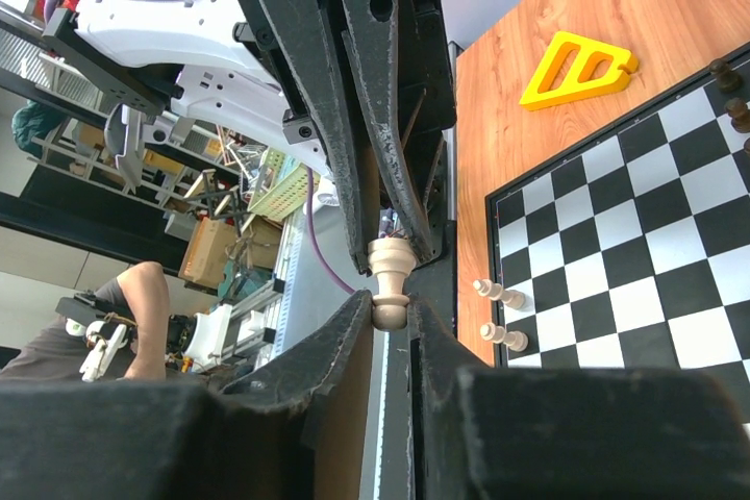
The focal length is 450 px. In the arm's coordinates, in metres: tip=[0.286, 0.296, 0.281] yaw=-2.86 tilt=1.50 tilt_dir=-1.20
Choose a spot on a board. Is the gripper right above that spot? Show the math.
Board: at (641, 247)
Spot straight below the gripper: (679, 416)
Offset right in the picture ≈ 0.010 m, ignoring height (the point only appears left of the landing spot because of the viewpoint)
Offset up in the picture ≈ 0.125 m
Picture right, in the arm's axes = (cos(yaw), sin(yaw)) = (cos(-2.86), sin(-2.86)) = (-0.961, -0.278)
Picture up, in the arm's axes = (-sin(yaw), cos(yaw)) = (0.278, -0.961)
Move = offset right × picture right + offset up × picture up = 0.010 × (-0.961, -0.278) + 0.125 × (0.278, -0.961) = (0.025, -0.123) m
Goal = tip + move = (0.286, 0.296) + (0.025, -0.123) = (0.311, 0.173) m
Distance to move = √(0.025² + (-0.123)²) = 0.126 m
Lined up (within 0.02 m)? 0.126 ≥ 0.02, so no
